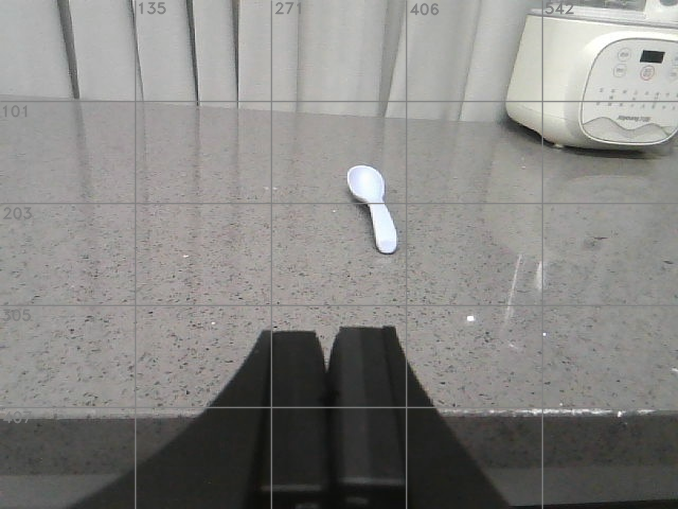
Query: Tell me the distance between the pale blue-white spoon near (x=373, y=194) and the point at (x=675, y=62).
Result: That's roughly 463 mm.
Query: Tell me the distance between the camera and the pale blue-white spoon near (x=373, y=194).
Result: About 485 mm.
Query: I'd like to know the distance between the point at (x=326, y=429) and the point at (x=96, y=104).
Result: Somewhere around 809 mm.
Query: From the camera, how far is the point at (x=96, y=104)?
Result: That's 781 mm.
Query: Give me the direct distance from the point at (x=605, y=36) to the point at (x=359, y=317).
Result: Close to 538 mm.
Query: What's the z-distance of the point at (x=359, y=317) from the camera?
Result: Estimated at 331 mm.
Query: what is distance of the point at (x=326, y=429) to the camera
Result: It's roughly 81 mm from the lens.
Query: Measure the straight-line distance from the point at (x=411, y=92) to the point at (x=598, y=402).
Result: 643 mm or so.
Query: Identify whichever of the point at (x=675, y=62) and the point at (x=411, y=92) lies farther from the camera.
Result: The point at (x=411, y=92) is more distant.
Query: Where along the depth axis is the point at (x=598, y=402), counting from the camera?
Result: Depth: 279 mm.
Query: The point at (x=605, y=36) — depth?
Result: Roughly 646 mm from the viewpoint.
